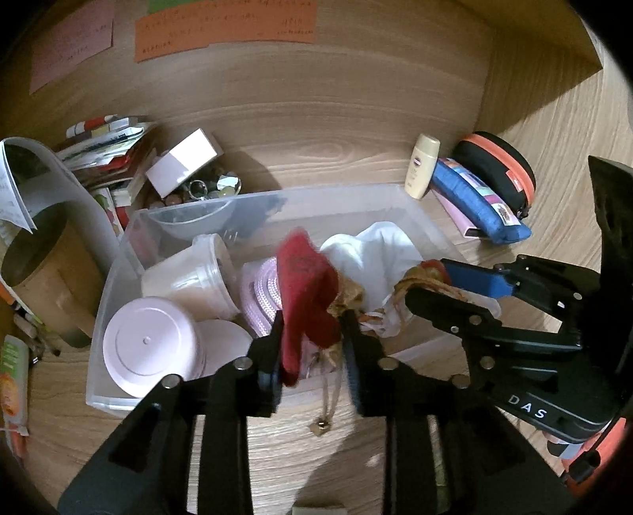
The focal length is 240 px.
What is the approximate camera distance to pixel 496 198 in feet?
0.87

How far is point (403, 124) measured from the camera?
0.31 meters

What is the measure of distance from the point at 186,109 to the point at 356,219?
230 millimetres

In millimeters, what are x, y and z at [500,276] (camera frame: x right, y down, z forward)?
(113, 12, 119)

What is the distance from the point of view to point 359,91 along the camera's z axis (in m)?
0.26

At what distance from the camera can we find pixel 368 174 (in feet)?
1.16

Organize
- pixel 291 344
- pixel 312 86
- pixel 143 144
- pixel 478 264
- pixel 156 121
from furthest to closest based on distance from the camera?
pixel 478 264 → pixel 312 86 → pixel 156 121 → pixel 143 144 → pixel 291 344

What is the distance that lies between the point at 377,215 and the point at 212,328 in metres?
0.19

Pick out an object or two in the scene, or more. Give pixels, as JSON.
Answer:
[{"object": "clear container", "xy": [122, 255]}, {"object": "red pouch", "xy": [307, 285]}]

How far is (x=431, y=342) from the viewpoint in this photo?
0.11 metres

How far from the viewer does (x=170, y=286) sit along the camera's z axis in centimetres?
13.9

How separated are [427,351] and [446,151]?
382 millimetres

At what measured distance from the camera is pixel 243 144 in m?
0.27

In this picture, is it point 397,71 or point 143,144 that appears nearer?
point 143,144

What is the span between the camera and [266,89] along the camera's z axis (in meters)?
0.23

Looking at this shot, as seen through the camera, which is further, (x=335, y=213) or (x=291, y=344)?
(x=335, y=213)

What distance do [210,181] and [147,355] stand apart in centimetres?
18.7

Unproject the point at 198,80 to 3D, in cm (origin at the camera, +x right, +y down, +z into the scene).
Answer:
(-12.9, -19.2, 19.0)
